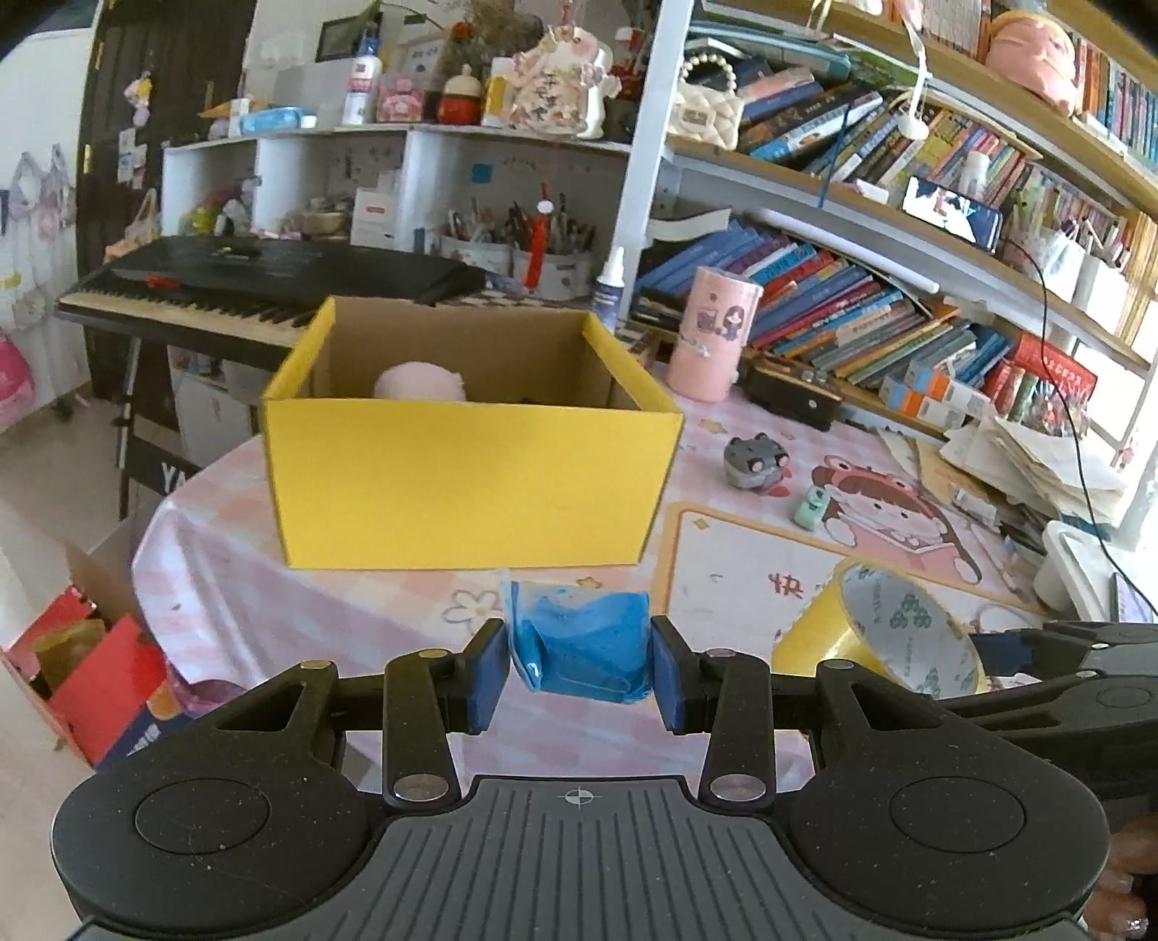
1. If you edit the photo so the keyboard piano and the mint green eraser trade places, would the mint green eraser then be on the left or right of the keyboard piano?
left
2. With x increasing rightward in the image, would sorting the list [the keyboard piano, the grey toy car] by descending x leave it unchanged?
no
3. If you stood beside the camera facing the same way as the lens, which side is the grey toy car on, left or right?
right
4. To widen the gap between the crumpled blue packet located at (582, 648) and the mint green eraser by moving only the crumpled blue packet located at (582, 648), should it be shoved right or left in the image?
left
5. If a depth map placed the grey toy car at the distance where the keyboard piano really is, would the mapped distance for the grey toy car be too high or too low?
too high
